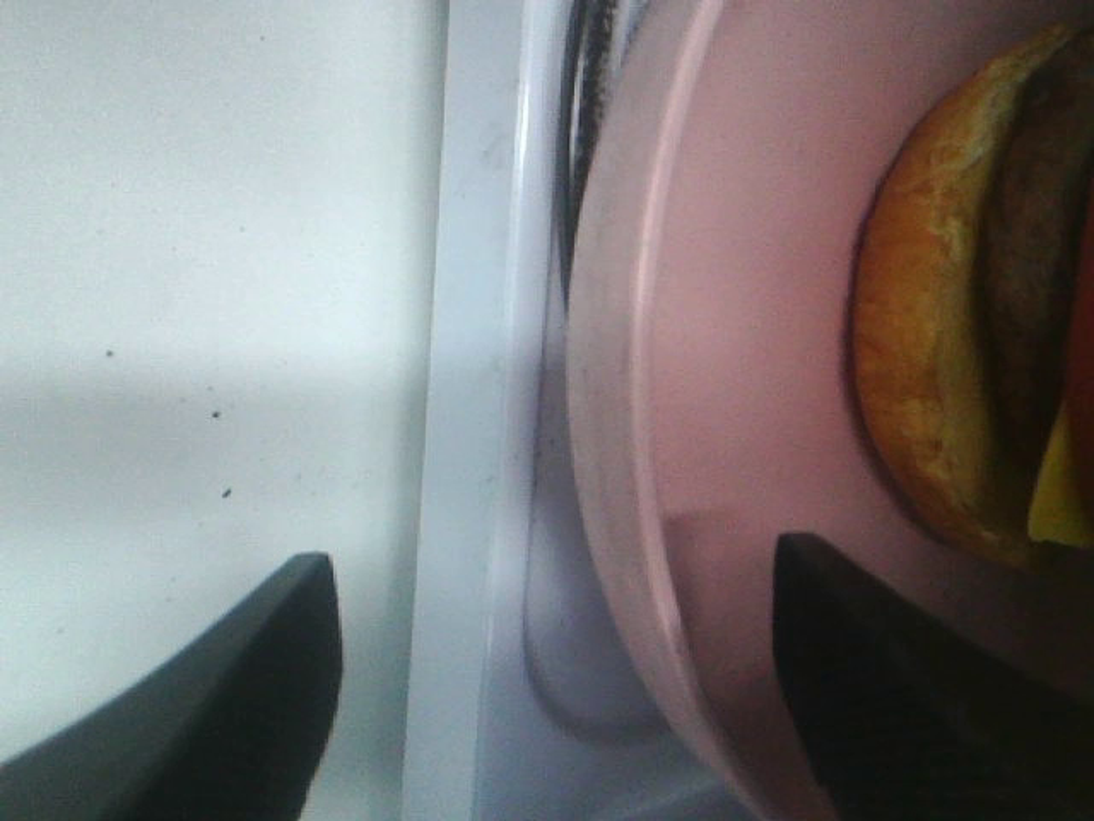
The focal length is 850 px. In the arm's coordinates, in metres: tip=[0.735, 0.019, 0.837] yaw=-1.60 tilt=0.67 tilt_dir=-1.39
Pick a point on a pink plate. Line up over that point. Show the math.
Pink plate: at (752, 257)
Going straight down, the gripper lands at: (348, 479)
Offset right in the picture: about 0.063 m
Offset up in the picture: about 0.044 m
Picture right, in the arm's axes = (cos(yaw), sin(yaw)) = (cos(-1.60), sin(-1.60)) = (-0.029, -1.000)
Picture up, in the arm's axes = (-sin(yaw), cos(yaw)) = (1.000, -0.029)
Move = offset right * picture right + offset up * picture up = 0.063 * (-0.029, -1.000) + 0.044 * (1.000, -0.029) = (0.042, -0.064) m
New position = tip + move = (0.735, 0.019) + (0.042, -0.064) = (0.777, -0.045) m
Distance to move = sqrt(0.042^2 + (-0.064)^2) = 0.077 m
Lined up already (within 0.02 m)? 0.077 >= 0.02, so no
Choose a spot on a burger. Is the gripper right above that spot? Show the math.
Burger: at (932, 308)
Going straight down, the gripper lands at: (348, 479)
Offset right in the picture: about 0.090 m
Offset up in the picture: about 0.035 m
Picture right, in the arm's axes = (cos(yaw), sin(yaw)) = (cos(-1.60), sin(-1.60)) = (-0.029, -1.000)
Picture up, in the arm's axes = (-sin(yaw), cos(yaw)) = (1.000, -0.029)
Move = offset right * picture right + offset up * picture up = 0.090 * (-0.029, -1.000) + 0.035 * (1.000, -0.029) = (0.032, -0.091) m
New position = tip + move = (0.735, 0.019) + (0.032, -0.091) = (0.767, -0.072) m
Distance to move = sqrt(0.032^2 + (-0.091)^2) = 0.096 m
Lined up (within 0.02 m)? 0.096 >= 0.02, so no
